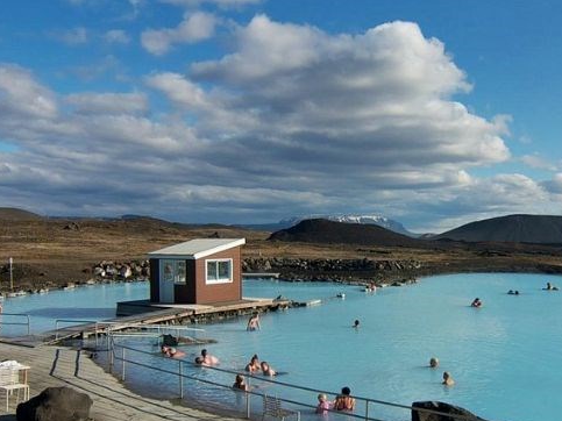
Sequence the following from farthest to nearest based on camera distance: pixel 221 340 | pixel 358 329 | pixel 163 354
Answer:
pixel 358 329, pixel 221 340, pixel 163 354

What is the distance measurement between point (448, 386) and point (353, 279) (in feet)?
93.7

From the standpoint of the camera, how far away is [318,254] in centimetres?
7536

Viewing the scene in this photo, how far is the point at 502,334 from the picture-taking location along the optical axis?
87.0 feet

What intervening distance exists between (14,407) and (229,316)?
49.3 feet

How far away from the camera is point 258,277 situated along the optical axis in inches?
1819

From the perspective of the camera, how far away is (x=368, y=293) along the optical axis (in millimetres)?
39273

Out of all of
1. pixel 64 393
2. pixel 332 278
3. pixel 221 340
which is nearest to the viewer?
pixel 64 393

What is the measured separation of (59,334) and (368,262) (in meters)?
43.1

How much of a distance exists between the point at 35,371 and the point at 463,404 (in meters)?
10.9

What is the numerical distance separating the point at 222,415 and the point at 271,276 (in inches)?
1375

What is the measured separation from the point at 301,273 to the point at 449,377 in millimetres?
32112

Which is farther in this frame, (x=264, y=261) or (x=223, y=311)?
(x=264, y=261)

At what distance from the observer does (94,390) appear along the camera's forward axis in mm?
12578

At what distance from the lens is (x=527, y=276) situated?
189ft

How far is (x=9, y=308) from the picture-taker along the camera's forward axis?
28.9 m

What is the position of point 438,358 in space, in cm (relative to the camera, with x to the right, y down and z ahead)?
(558, 527, 2123)

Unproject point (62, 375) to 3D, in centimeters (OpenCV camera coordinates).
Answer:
(-473, 363, 1388)

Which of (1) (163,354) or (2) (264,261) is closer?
(1) (163,354)

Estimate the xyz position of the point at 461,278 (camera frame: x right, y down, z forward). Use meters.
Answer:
(16.18, 6.14, 54.00)

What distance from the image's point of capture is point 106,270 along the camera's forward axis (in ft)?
141

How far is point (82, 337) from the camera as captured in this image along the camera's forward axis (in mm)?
19265
